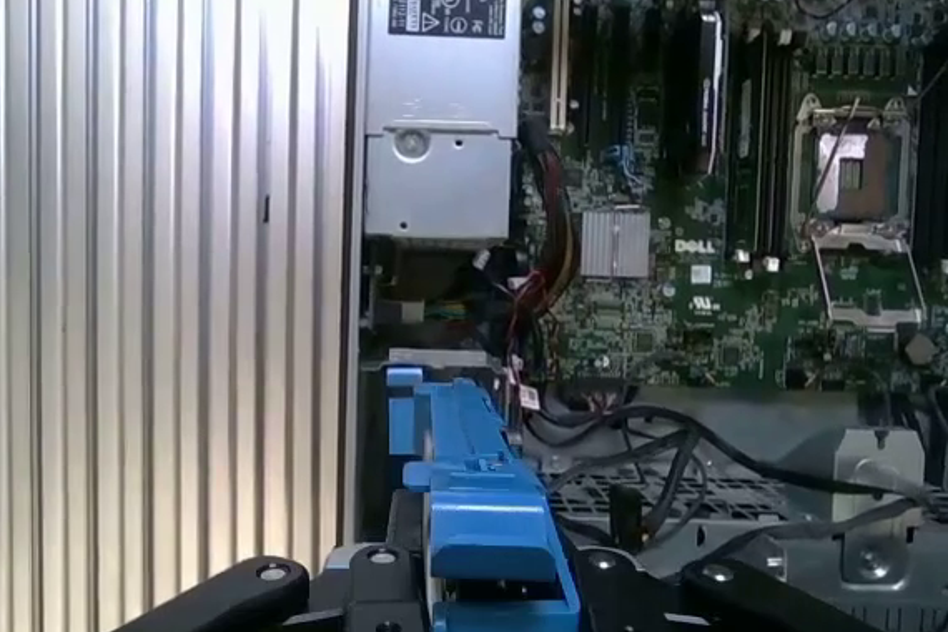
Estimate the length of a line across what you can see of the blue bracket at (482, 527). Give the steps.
Physical span ~ 2.0 cm
Endpoints: (427, 540), (549, 513)
Span in pixels = sqrt((549 - 427)**2 + (540 - 513)**2) = 125 px
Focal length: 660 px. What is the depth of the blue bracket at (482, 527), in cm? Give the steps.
Distance from the camera = focal length * physical span / span in pixels = 660 * 2.0 / 125 = 10.6 cm
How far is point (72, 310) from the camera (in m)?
0.467
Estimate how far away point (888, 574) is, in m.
0.359
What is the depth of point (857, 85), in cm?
42.9
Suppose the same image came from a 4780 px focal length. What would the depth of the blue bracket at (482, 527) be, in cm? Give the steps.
Distance from the camera = focal length * physical span / span in pixels = 4780 * 2.0 / 125 = 76.5 cm
